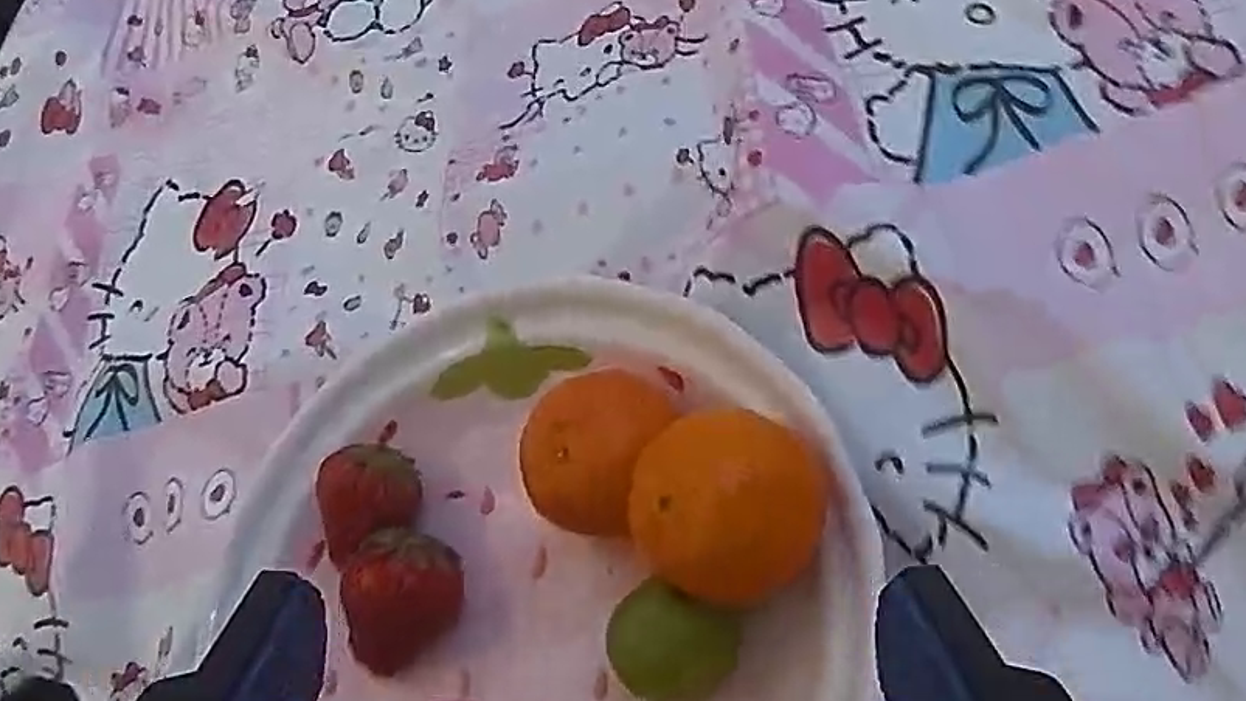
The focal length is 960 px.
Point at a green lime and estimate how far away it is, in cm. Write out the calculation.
Pixel: (667, 645)
Opposite edges: (610, 622), (729, 675)
Size in the image = √((729 - 610)² + (675 - 622)²) = 130 px
Actual size ≈ 3.1 cm
Distance = focal length · actual size / size in the image = 960 · 3.1 / 130 = 22.9 cm
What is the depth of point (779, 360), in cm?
23.0
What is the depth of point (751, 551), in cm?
19.8
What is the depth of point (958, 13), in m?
0.258
